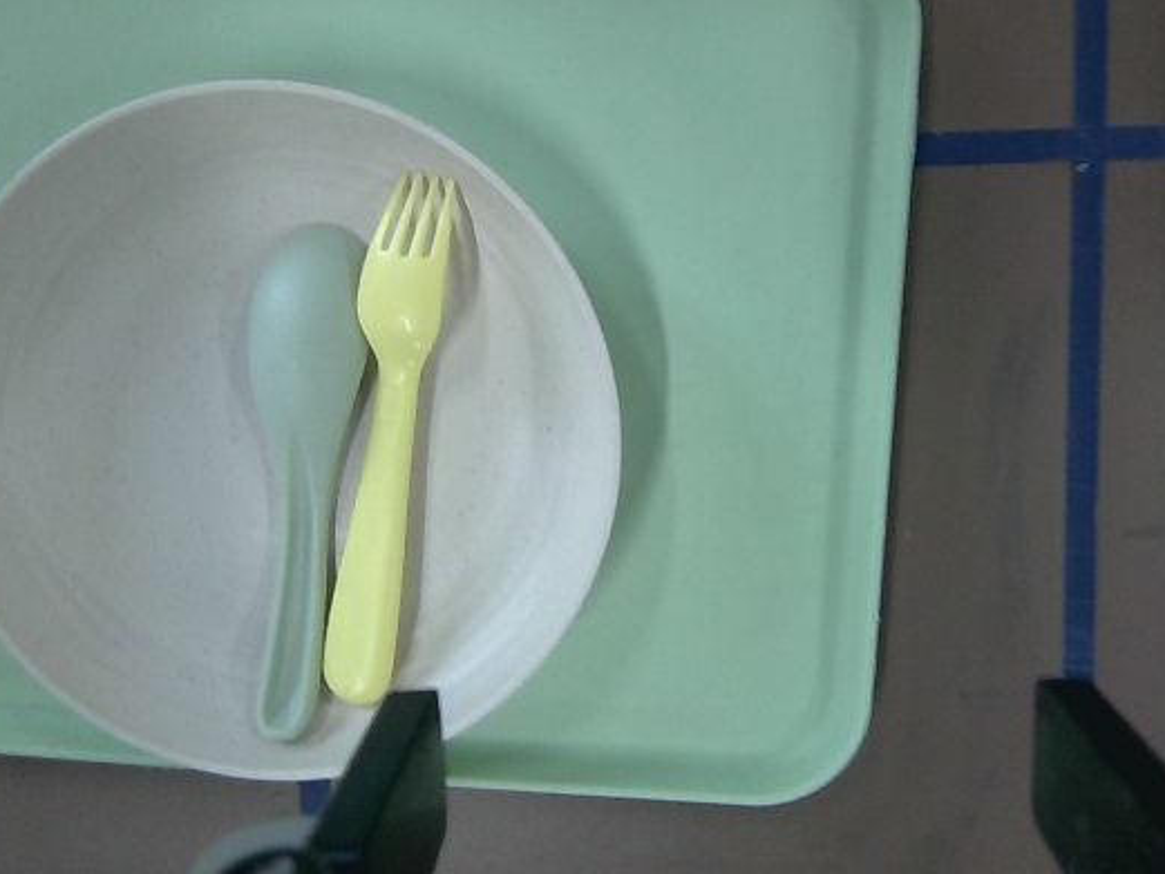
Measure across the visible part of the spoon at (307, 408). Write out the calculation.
Physical size ≈ 15.0 cm
Opposite edges: (307, 226), (307, 725)
Size in the image = 725 - 226 = 499 px
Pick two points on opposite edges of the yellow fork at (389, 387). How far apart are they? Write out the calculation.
Physical size ≈ 15.8 cm
Opposite edges: (349, 700), (417, 174)
Size in the image = √((417 - 349)² + (700 - 174)²) = 530 px
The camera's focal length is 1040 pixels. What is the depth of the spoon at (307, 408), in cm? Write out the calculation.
Depth = focal length × physical size / size in the image = 1040 × 15.0 / 499 = 31.3 cm
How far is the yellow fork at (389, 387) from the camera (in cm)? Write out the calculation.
Depth = focal length × physical size / size in the image = 1040 × 15.8 / 530 = 31.0 cm
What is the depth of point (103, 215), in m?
0.308
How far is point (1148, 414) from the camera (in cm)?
31.9
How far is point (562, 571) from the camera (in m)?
0.311
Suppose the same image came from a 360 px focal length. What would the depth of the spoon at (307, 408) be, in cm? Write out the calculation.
Depth = focal length × physical size / size in the image = 360 × 15.0 / 499 = 10.8 cm
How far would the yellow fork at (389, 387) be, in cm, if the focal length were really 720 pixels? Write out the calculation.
Depth = focal length × physical size / size in the image = 720 × 15.8 / 530 = 21.5 cm
